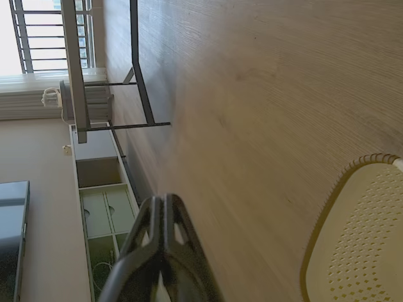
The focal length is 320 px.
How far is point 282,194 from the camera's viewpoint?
80.5cm

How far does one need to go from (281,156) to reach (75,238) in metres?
1.714

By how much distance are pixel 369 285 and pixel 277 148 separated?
0.367m

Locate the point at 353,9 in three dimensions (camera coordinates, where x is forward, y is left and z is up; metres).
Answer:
(0.570, -0.256, 0.241)

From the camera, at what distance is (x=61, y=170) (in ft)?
8.743

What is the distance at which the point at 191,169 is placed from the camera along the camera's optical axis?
54.12 inches

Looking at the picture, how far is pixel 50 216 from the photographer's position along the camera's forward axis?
2182 millimetres

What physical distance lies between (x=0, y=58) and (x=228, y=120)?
331.7 cm

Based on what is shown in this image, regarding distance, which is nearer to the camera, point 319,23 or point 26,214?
point 319,23

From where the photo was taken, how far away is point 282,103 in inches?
30.33

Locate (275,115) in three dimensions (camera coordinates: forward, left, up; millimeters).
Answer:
(798, -178, 86)

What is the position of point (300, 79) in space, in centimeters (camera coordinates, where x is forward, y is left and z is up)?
(70.5, -20.8, 15.3)

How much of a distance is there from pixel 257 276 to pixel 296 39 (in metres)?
0.660

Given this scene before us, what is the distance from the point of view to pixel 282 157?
790mm

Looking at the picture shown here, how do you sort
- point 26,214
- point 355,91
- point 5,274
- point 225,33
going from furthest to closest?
point 26,214
point 5,274
point 225,33
point 355,91

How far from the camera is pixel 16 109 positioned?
130.64 inches

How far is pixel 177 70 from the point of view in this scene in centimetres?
142.7

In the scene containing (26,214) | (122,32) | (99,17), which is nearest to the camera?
(26,214)

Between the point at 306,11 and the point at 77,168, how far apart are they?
196.8 cm

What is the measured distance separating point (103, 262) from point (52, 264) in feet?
1.177

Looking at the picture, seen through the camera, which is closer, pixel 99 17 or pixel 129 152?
pixel 129 152

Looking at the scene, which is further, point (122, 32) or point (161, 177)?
point (122, 32)

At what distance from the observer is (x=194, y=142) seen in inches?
51.78
